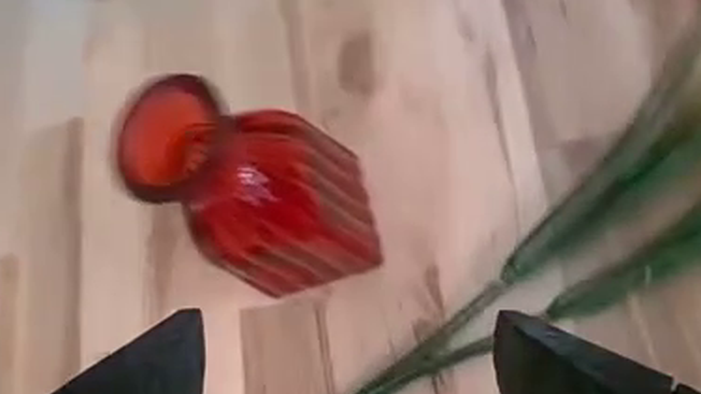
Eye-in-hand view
[request] Quick one: depth of the spot at (131,314)? [inches]
[reply] Maybe 11.0 in.
[request] Quick one: depth of the spot at (234,56)? [inches]
[reply] Maybe 11.9 in.
[request] Quick one: depth of the spot at (675,286)? [inches]
[reply] Maybe 8.4 in.
[request] Quick one: depth of the spot at (257,19)? [inches]
[reply] Maybe 11.9 in.
[request] Quick one: depth of the spot at (258,64)? [inches]
[reply] Maybe 11.6 in.
[request] Quick one: depth of the spot at (36,12)? [inches]
[reply] Maybe 14.2 in.
[request] Could you estimate how far the spot at (546,359) is from the camera? [inches]
[reply] The camera is 3.5 in from the spot at (546,359).
[request] From the spot at (546,359), how far is the spot at (131,314)? [inches]
[reply] The distance is about 9.2 in.
